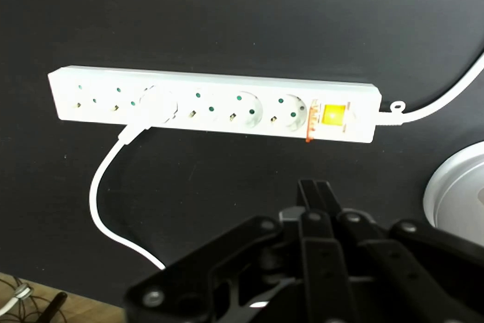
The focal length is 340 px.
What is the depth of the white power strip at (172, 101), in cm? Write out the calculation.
Actual size ≈ 32.4 cm
Edges: (53, 94), (376, 114)
Apparent size = √((376 − 53)² + (114 − 94)²) = 324 px
Distance = focal length × actual size / apparent size = 340 × 32.4 / 324 = 34.0 cm
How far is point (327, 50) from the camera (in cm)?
33.1
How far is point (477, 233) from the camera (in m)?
0.290
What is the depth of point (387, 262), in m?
0.094
